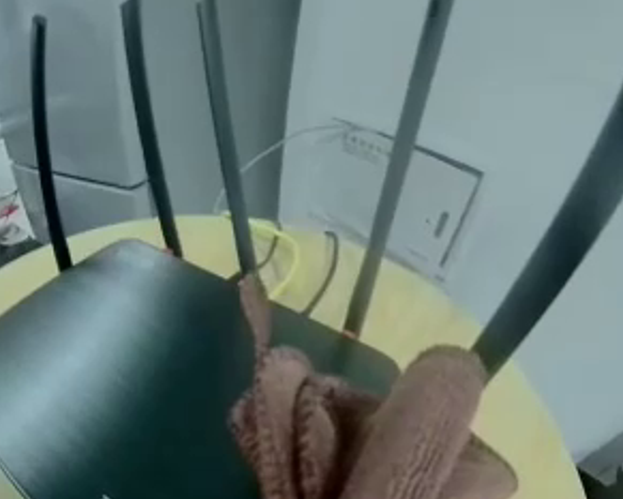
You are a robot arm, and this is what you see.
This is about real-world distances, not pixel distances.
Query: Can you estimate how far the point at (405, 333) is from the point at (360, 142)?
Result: Estimated: 42.6cm.
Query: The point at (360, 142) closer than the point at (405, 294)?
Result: no
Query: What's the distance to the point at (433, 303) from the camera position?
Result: The camera is 31.0cm from the point at (433, 303).
